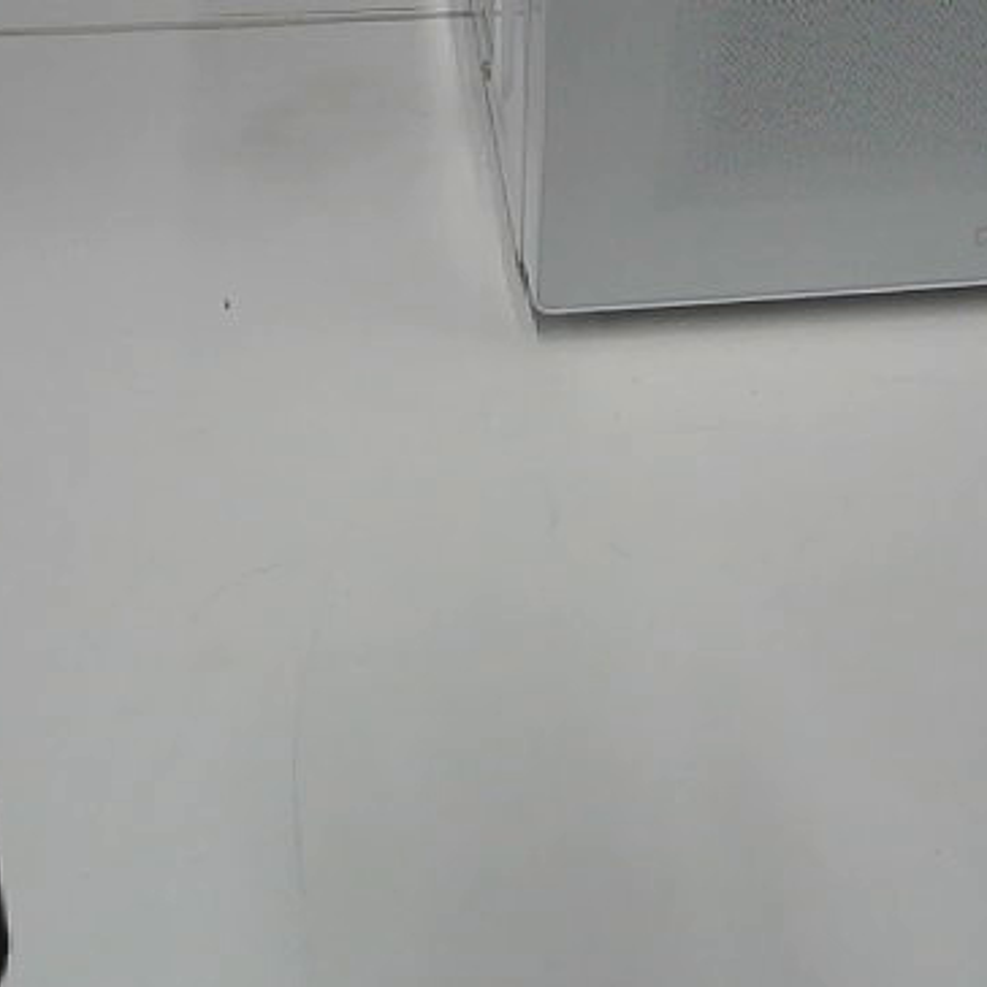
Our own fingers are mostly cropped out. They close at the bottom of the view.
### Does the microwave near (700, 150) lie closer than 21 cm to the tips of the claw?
no

